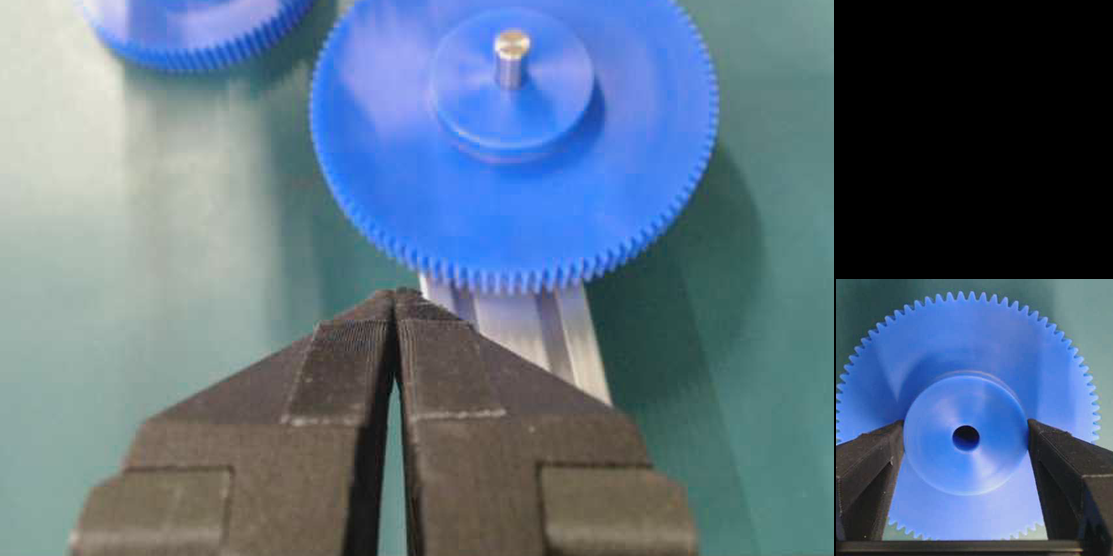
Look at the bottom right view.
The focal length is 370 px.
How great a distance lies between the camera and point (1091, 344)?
176 mm

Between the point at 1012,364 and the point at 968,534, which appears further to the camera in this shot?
the point at 968,534

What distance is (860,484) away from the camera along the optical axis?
11.5cm

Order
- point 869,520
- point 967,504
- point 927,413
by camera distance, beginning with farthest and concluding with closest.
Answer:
1. point 967,504
2. point 927,413
3. point 869,520

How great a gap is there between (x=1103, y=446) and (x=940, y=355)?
3.82 inches

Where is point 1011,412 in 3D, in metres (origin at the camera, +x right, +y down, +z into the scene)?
(0.015, -0.002, 0.155)

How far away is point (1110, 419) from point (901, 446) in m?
0.105

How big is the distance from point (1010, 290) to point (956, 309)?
0.029 m

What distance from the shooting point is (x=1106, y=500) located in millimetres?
91

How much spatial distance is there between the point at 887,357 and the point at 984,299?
0.160 feet

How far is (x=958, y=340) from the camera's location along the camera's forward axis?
0.160m

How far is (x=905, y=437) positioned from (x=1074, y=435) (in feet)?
0.253

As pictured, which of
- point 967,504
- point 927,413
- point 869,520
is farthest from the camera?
point 967,504

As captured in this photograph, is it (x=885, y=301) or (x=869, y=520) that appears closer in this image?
(x=869, y=520)

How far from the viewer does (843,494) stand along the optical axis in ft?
0.331

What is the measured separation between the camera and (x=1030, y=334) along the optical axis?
16.1 centimetres

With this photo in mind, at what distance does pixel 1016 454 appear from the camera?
0.528ft

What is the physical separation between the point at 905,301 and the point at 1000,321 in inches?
1.77

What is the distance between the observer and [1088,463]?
10.8 centimetres

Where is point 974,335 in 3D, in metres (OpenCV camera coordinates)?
(0.000, -0.036, 0.160)

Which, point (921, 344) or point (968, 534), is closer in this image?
point (921, 344)

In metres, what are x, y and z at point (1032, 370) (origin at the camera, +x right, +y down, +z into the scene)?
(0.026, -0.021, 0.165)

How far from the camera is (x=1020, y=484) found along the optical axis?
0.586 feet
